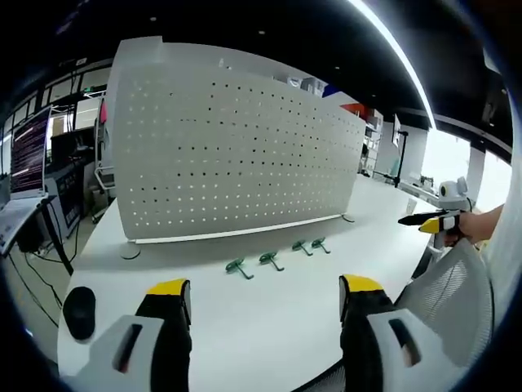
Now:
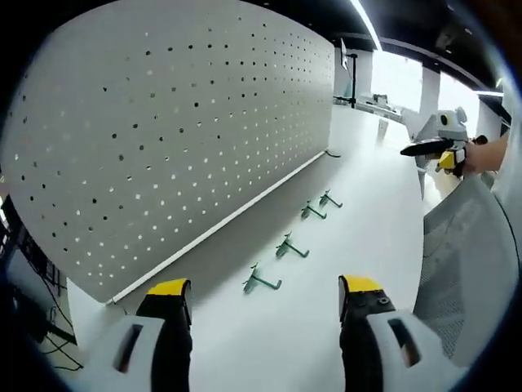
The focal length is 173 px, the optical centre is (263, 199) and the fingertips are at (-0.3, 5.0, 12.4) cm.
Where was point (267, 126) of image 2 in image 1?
[289, 178]
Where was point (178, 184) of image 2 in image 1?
[205, 192]
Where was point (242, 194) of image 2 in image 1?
[247, 220]
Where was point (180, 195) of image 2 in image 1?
[203, 199]
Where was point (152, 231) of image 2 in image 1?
[177, 212]
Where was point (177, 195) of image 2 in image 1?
[201, 198]
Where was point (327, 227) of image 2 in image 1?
[308, 261]
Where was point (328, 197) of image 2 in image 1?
[321, 244]
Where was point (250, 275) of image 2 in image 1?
[234, 265]
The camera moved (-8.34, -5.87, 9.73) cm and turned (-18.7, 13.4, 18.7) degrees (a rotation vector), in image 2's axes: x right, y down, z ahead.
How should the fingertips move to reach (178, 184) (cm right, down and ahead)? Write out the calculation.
Match in image 1: (205, 192)
Lens distortion: too large to triangulate
Depth by eye ≈ 20.3 cm
Right of the camera ≈ -10.9 cm
Down from the camera ≈ -2.0 cm
From the fingertips = (right, down, depth) − fingertips = (-10.9, -2.0, 20.3) − (-0.3, 5.0, 12.4) = (-10.6, -7.0, 7.9) cm
If I closed now, would that point be between the fingertips? no
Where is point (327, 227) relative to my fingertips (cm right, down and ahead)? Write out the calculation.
Match in image 1: (308, 261)
Lens distortion: small
With the camera's turn undone = (308, 261) rotated by (18.7, -13.4, -18.7) degrees = (273, 192)
Disparity in x = 273 − 327 = -54 px
Pixels from centre = 273 − 263 = 10 px
Depth = (focal length × move right − pixels from centre × move ahead) ÷ disparity = (173 × (-8.34) − 10 × 9.73) ÷ (-54) = (-1442.82 − 97.3) ÷ (-54) = -1540.12 ÷ (-54) = 28.5 cm
Right of the camera ≈ 11.2 cm
Down from the camera ≈ 4.8 cm
From the fingertips = (right, down, depth) − fingertips = (11.2, 4.8, 28.5) − (-0.3, 5.0, 12.4) = (11.5, -0.2, 16.1) cm
If I closed now, would that point be between the fingertips? no
